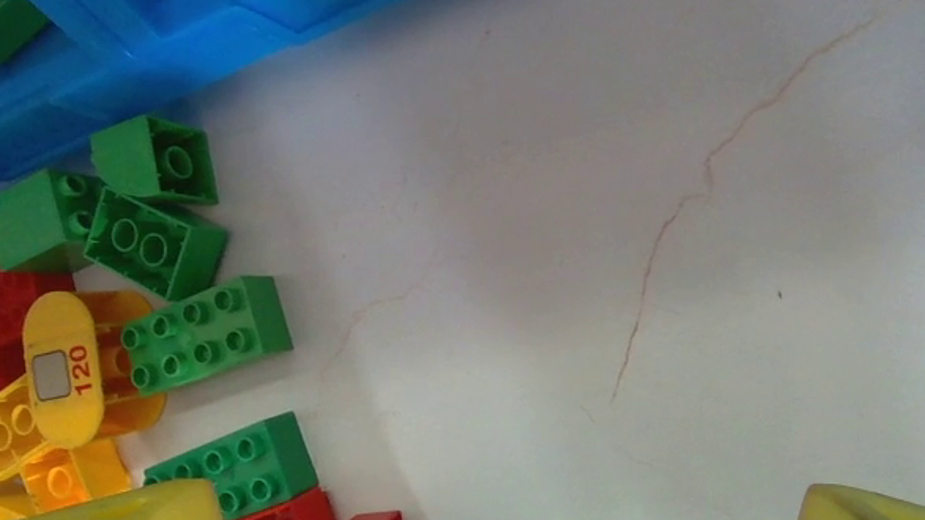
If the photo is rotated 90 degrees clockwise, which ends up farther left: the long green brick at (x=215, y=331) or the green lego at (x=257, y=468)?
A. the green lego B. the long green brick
A
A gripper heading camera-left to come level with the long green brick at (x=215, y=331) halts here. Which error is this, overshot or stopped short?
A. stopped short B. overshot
A
